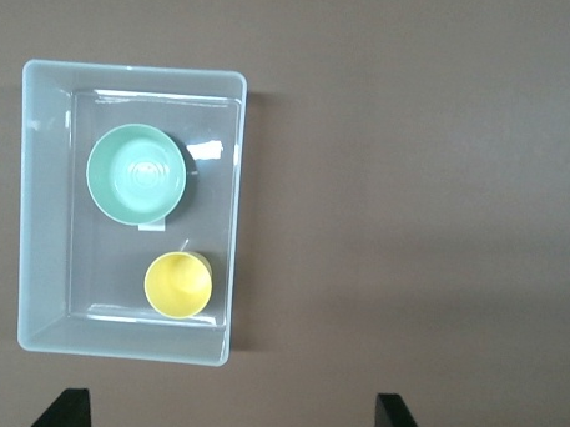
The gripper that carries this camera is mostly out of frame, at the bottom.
Distance from the end of the fingers to the cup seen at (178, 282), please. [millimetres]

Estimated at 431 mm.

